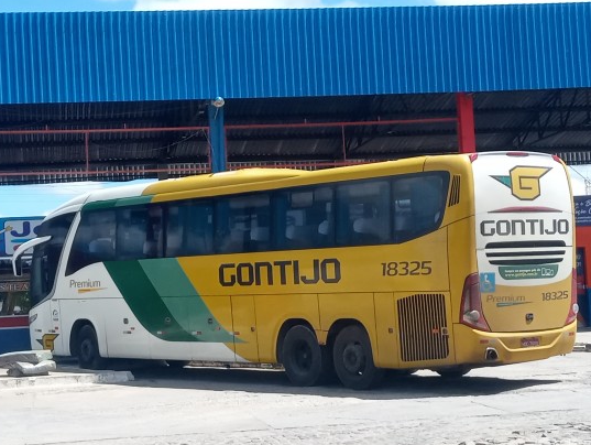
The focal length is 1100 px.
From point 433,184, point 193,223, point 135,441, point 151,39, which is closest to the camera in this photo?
point 135,441

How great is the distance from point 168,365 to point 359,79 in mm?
7980

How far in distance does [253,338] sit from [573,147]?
2199cm

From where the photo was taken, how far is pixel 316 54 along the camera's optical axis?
82.8 feet

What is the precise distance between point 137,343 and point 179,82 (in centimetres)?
744

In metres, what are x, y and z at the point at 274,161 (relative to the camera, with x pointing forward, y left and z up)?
(35.04, 0.67, 1.95)

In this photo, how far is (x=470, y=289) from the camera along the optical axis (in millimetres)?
14711

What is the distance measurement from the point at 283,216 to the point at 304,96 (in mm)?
8688

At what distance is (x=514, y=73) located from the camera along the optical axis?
2566cm

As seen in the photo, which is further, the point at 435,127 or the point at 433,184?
the point at 435,127

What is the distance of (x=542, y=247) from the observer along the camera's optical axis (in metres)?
15.4

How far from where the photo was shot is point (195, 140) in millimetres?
31931

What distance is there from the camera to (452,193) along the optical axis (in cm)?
1486

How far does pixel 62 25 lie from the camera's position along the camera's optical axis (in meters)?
24.5

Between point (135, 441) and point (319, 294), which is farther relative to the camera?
point (319, 294)

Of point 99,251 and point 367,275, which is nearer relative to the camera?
point 367,275

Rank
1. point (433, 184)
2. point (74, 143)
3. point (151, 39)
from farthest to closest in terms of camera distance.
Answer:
point (74, 143)
point (151, 39)
point (433, 184)

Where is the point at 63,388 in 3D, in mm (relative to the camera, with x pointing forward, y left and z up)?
(17652, 3733, -2663)

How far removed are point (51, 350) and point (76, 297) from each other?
4.86ft

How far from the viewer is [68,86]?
80.5 feet

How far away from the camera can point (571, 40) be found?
1015 inches

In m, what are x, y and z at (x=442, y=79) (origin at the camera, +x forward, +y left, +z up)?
(25.52, -3.43, 3.32)

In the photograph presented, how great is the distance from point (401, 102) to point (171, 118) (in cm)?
631
